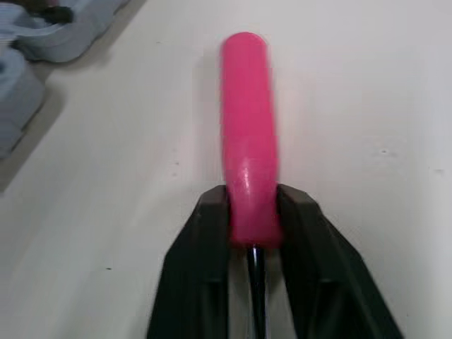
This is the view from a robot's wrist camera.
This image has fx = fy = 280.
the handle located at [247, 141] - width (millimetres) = 20
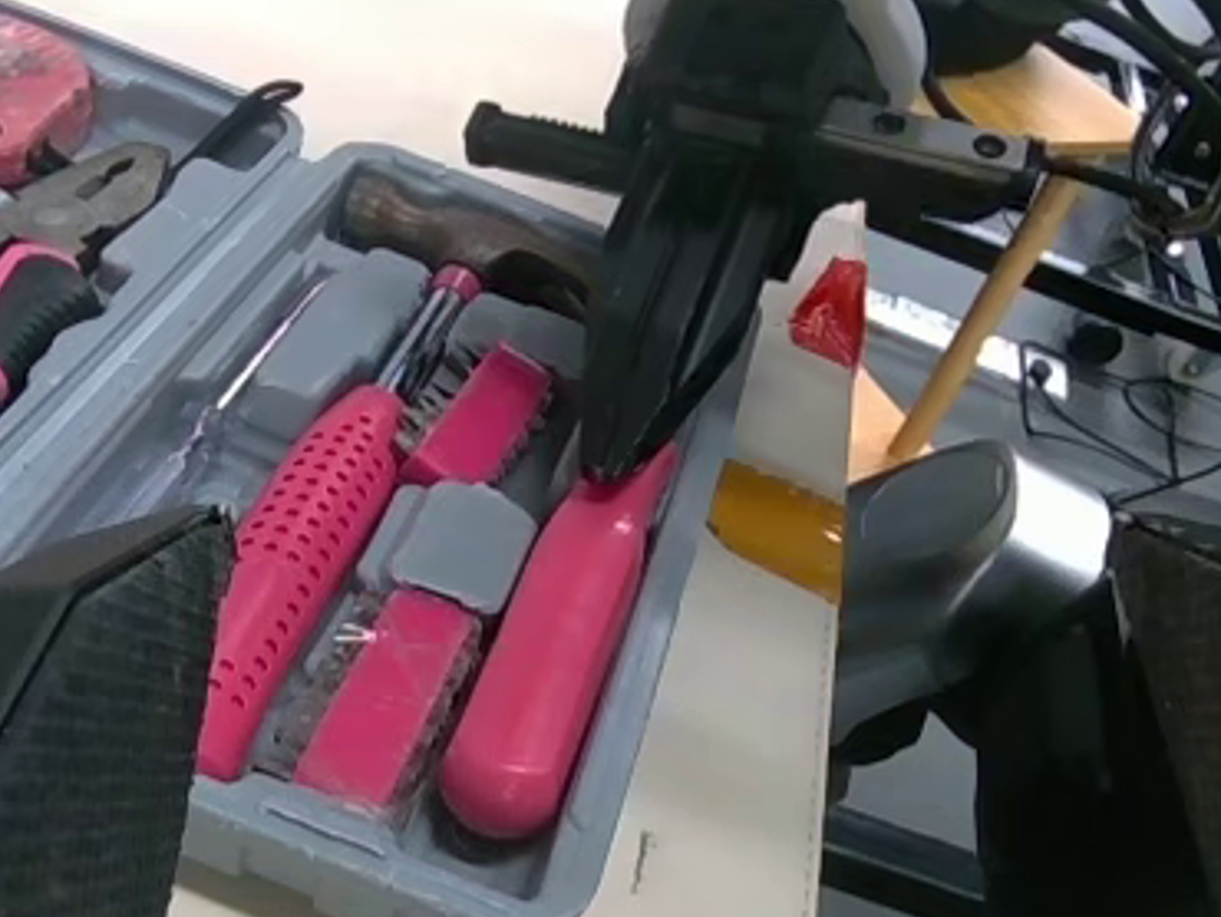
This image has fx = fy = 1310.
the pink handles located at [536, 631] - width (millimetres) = 22
